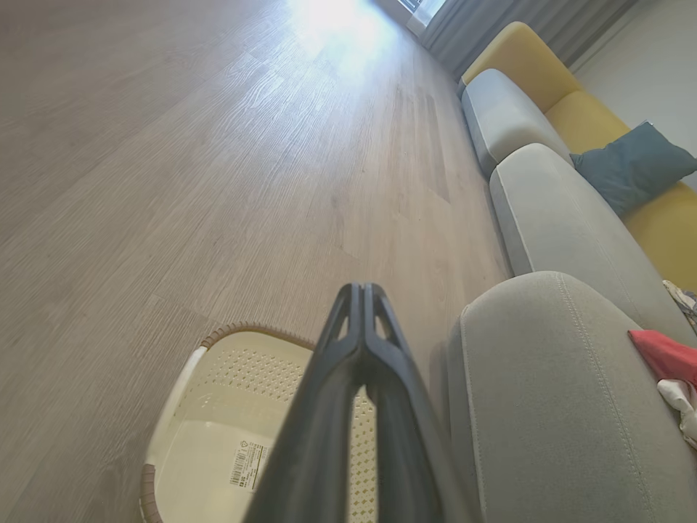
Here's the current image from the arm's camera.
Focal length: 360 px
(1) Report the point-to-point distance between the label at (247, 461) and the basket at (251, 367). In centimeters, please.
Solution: ~13 cm
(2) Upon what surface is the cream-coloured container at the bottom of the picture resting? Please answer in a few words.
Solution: On the wooden floor
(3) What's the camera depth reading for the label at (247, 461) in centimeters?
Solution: ~48 cm
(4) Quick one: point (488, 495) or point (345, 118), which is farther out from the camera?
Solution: Point (345, 118)
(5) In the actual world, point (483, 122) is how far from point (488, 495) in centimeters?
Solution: ~197 cm
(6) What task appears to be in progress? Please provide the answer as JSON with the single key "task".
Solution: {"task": "collecting clothes into a laundry basket"}
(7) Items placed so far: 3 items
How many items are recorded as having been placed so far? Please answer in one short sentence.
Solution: Thus far, 3 items have been placed.
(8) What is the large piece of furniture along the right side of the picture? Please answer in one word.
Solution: Sofa
